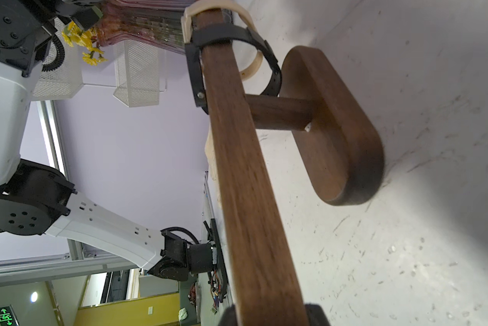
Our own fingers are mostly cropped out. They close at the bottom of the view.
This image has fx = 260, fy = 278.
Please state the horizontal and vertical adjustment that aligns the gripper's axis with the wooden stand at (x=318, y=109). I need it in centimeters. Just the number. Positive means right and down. +2.8, -4.8
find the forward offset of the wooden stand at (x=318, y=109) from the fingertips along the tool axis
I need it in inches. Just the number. 3.9
